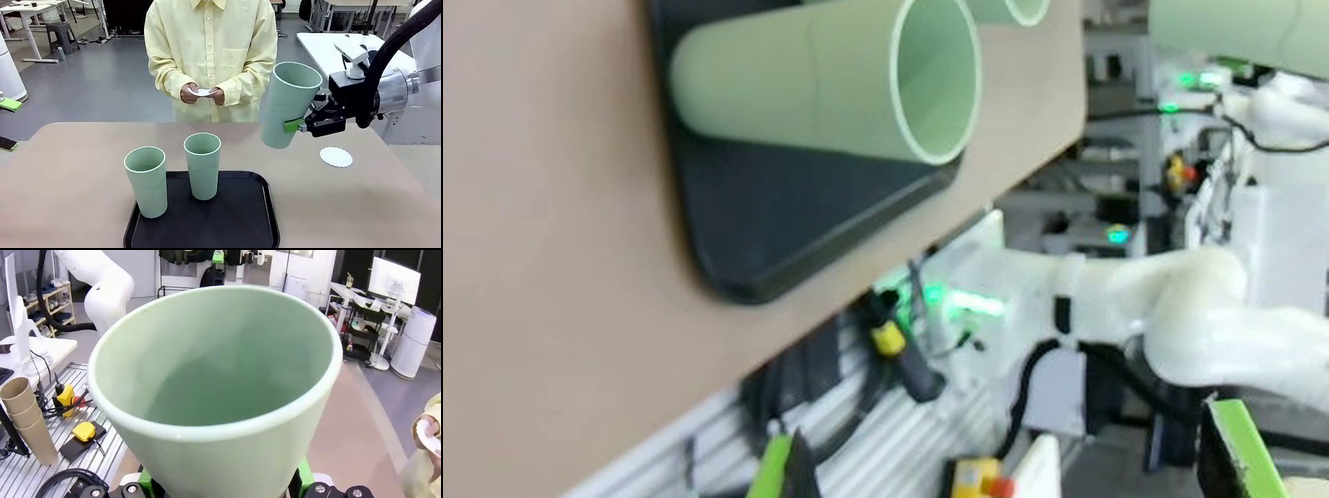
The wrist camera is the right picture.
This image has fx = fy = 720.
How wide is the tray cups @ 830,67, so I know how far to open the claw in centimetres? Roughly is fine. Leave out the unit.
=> 7
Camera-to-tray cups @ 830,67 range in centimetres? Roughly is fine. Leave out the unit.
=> 32
